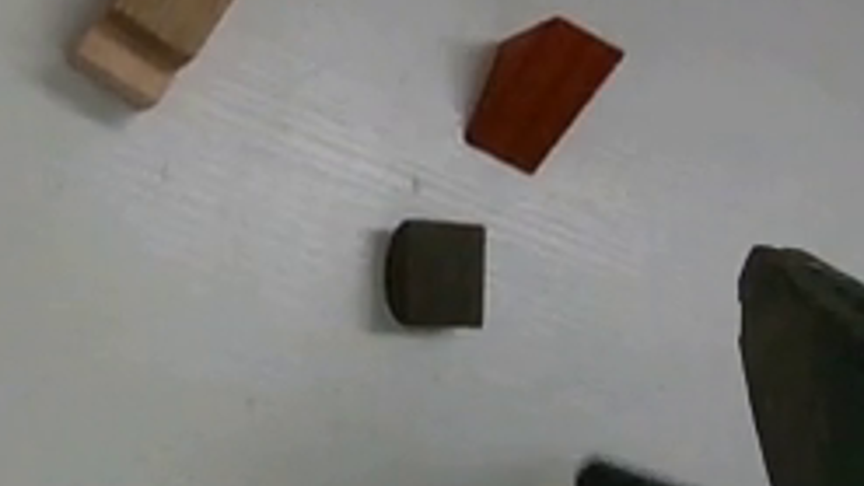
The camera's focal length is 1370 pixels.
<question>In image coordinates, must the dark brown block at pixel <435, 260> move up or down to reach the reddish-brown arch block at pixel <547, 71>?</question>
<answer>up</answer>
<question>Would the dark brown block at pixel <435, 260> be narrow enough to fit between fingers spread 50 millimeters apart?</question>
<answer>Yes</answer>
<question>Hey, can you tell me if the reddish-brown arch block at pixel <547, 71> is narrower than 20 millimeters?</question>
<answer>No</answer>
